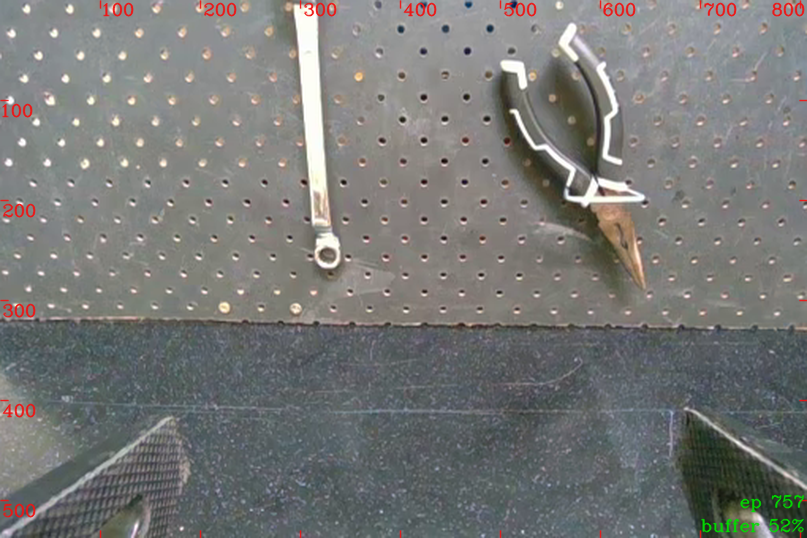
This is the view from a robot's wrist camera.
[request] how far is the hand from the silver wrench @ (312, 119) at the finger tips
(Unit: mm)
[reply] 256
